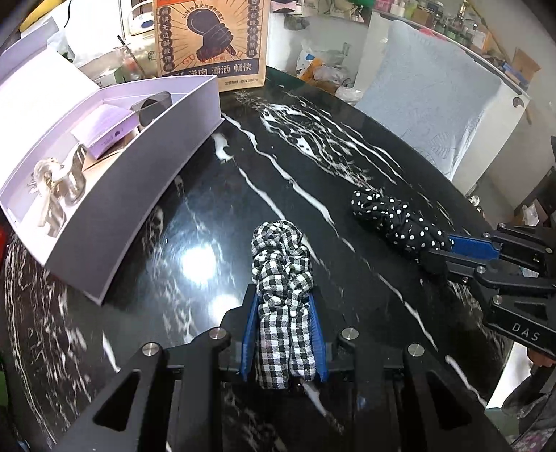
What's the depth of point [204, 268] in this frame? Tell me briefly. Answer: About 13.5 cm.
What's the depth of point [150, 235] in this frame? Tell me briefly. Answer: About 14.6 cm.
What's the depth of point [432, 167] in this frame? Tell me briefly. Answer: About 22.0 cm.
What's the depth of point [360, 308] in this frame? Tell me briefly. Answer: About 12.6 cm.
